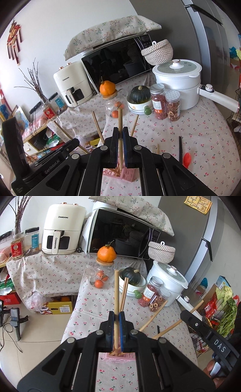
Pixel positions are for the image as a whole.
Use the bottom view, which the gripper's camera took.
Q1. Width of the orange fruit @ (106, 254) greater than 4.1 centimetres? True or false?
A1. true

